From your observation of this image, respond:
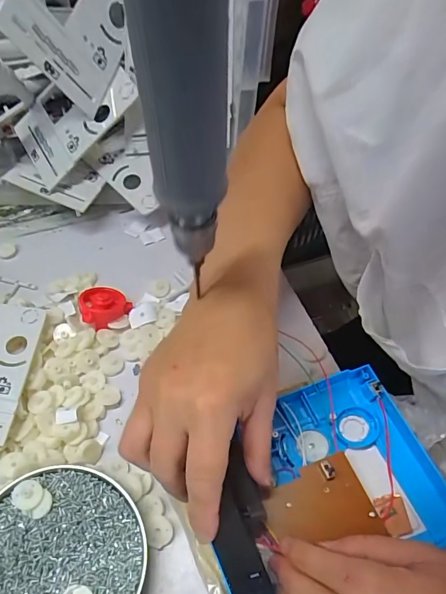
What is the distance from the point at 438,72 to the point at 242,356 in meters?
0.184

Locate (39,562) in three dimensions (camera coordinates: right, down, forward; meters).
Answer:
(-0.136, 0.197, 0.252)

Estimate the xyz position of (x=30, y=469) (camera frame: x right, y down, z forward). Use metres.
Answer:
(-0.155, 0.139, 0.288)

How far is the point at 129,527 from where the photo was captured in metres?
0.271

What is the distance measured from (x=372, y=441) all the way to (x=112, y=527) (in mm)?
207

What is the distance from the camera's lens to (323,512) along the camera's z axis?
0.854ft

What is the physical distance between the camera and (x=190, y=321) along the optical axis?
252mm

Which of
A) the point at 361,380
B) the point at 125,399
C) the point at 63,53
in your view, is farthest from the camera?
the point at 63,53

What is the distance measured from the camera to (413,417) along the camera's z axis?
1.056 ft

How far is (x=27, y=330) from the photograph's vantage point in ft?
1.231

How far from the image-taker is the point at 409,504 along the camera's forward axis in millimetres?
272

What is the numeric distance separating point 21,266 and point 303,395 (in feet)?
1.183

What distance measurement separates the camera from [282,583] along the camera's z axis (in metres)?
0.218

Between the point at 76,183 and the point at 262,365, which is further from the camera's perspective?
the point at 76,183

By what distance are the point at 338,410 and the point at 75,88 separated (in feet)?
1.406

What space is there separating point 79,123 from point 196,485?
0.443 m

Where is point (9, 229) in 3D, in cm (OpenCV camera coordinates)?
(-27.4, -8.1, 52.3)

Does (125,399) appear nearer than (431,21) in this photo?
No

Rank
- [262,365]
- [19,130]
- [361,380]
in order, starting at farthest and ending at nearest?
1. [19,130]
2. [361,380]
3. [262,365]

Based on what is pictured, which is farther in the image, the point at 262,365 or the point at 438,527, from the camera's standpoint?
the point at 438,527

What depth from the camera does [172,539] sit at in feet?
0.901

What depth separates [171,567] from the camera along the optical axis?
265mm

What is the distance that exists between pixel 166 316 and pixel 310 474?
21.5 cm
